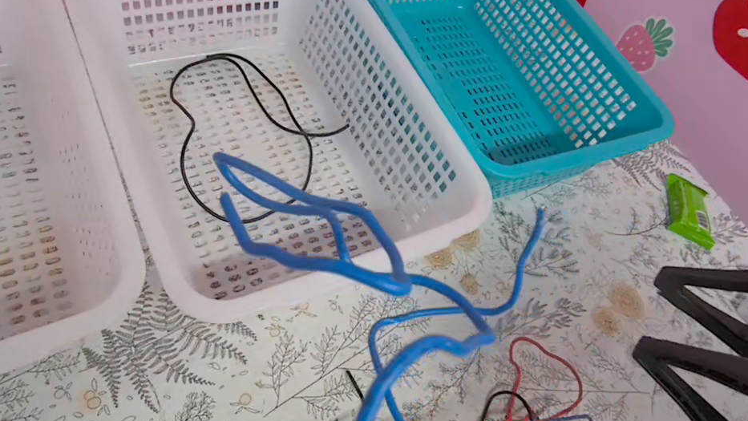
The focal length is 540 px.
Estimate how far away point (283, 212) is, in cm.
48.3
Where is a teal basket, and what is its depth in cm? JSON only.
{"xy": [547, 103], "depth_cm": 65.9}
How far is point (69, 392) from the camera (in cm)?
37.8
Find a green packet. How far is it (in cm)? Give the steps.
Pixel: (687, 196)
Edges: (682, 177), (692, 241)
Span in the image = sqrt((692 - 682)^2 + (241 - 177)^2) = 65 px
Actual span ≈ 7.4 cm
Distance from the camera = focal length * actual span / span in the image = 540 * 7.4 / 65 = 61.5 cm
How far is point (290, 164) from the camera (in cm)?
52.0
